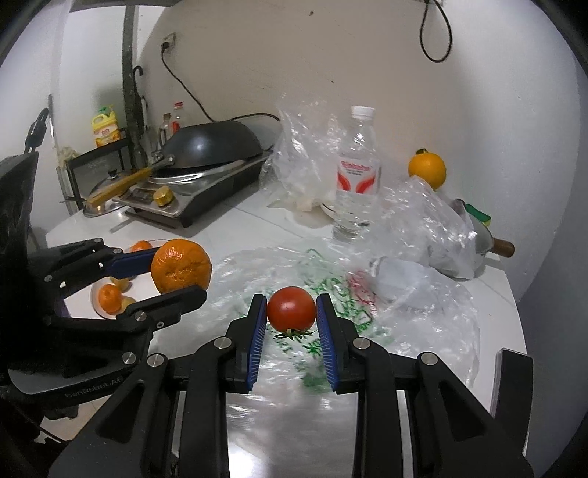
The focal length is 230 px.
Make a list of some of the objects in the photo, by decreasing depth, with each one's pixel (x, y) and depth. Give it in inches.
- clear plastic bottle: [180, 120]; 26.2 in
- metal pot lid: [110, 205]; 23.2 in
- metal pot lid: [164, 176]; 18.5 in
- orange fruit: [430, 167]; 16.2 in
- gas stove: [195, 193]; 15.5 in
- clear plastic bag: [301, 171]; 13.9 in
- clear plastic bottle: [359, 172]; 11.0 in
- clear plastic bag: [412, 223]; 9.1 in
- clear plastic bag: [291, 420]; 6.2 in
- orange fruit: [179, 263]; 5.2 in

